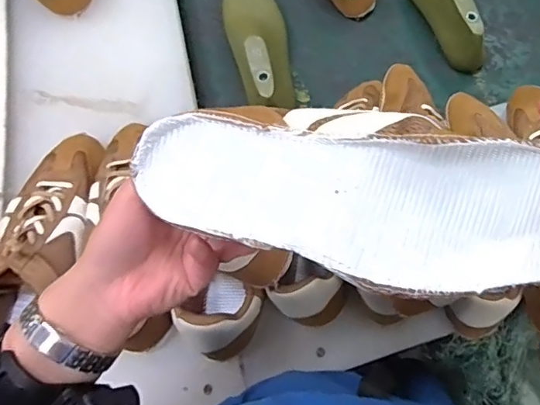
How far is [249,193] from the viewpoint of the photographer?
27.4cm

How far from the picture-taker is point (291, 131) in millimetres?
268

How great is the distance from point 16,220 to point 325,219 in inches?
17.53

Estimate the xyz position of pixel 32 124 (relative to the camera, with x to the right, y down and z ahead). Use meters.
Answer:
(-0.301, -0.109, 0.698)

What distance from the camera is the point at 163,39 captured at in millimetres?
757

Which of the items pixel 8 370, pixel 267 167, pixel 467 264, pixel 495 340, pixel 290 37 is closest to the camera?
pixel 467 264

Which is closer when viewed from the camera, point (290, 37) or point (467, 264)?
point (467, 264)

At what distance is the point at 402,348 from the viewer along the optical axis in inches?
21.19

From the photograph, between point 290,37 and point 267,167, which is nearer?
point 267,167

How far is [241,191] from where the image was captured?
0.276 m

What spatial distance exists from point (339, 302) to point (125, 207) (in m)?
0.288

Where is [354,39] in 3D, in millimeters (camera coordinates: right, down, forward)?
(134, -257, 724)

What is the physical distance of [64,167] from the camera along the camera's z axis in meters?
0.622

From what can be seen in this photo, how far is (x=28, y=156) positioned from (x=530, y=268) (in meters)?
0.625

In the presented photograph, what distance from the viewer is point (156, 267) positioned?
1.096 ft

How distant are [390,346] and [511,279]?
0.327 meters

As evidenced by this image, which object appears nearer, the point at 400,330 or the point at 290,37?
the point at 400,330

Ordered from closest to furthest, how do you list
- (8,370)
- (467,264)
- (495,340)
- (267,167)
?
(467,264), (267,167), (8,370), (495,340)

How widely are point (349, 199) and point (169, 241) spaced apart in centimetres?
14.0

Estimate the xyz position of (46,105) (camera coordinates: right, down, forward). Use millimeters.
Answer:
(-292, -137, 712)

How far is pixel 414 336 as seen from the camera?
53.2 cm

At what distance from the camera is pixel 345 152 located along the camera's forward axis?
257mm

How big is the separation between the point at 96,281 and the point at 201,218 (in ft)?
0.276
